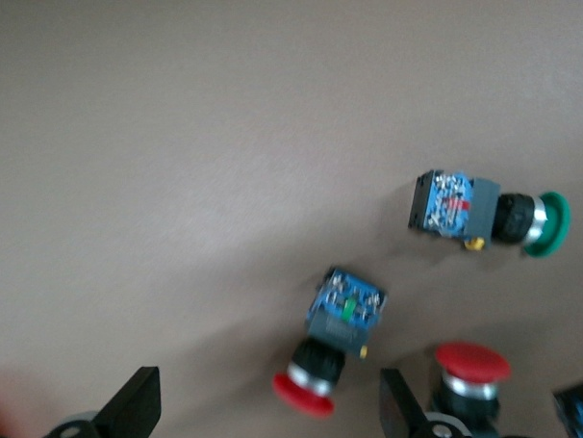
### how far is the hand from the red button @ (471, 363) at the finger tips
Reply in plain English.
My estimate: 0.122 metres.

